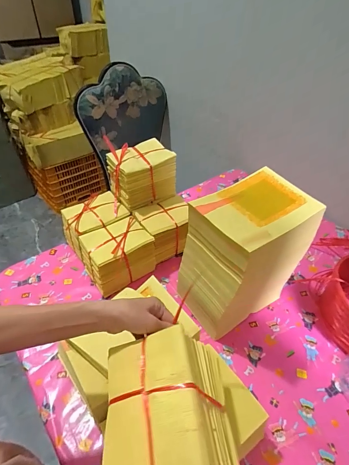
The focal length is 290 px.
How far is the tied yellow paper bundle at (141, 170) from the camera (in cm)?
84.2
